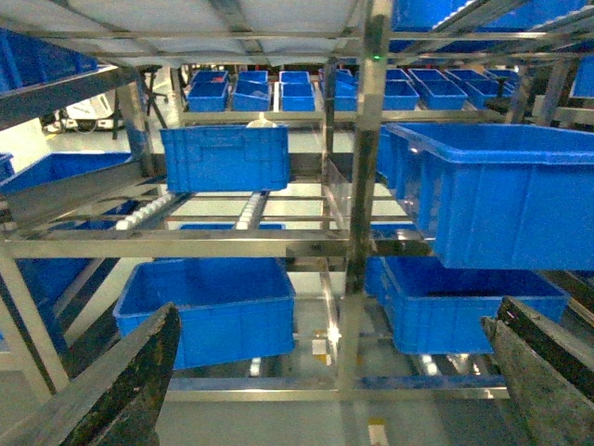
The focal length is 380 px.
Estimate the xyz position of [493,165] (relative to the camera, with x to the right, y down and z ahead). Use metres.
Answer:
(0.238, -0.085, 0.482)

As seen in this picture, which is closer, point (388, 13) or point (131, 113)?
point (388, 13)

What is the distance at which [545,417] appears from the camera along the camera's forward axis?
8.3cm

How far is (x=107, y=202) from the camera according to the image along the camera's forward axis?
103.3cm

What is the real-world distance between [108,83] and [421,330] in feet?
3.681

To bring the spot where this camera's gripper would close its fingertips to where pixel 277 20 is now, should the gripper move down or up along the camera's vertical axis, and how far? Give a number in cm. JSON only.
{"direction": "up", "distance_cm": 39.5}

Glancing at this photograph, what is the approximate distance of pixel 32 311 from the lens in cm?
75.5

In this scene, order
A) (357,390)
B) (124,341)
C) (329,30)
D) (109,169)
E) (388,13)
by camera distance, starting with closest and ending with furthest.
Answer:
(124,341) → (388,13) → (329,30) → (357,390) → (109,169)

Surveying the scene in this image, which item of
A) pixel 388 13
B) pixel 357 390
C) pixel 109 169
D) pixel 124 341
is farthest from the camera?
pixel 109 169

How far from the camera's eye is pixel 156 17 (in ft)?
2.045

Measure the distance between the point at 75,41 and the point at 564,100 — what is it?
1.424 m

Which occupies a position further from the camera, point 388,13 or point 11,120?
point 11,120

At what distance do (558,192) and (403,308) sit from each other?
518 mm

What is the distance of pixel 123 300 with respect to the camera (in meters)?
0.914

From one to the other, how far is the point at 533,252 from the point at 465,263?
96 millimetres

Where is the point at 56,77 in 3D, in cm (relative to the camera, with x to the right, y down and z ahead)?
(-66.1, -40.4, 97.2)

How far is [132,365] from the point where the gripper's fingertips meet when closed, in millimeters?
51

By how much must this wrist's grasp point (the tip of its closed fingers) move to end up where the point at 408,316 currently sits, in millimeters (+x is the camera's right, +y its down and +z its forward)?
(245, 191, 846)

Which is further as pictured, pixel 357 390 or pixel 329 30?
pixel 357 390

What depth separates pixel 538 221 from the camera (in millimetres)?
514

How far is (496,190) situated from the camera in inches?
19.52

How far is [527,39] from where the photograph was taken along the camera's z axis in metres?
0.836

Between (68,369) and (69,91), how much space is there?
0.658m

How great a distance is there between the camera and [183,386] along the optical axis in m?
0.887

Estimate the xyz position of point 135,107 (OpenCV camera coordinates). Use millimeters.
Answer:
(-567, -408, 1219)

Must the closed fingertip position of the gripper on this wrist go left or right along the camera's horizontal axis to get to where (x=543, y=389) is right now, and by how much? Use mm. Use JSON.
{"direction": "right", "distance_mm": 43}

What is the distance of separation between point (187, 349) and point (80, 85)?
0.719 metres
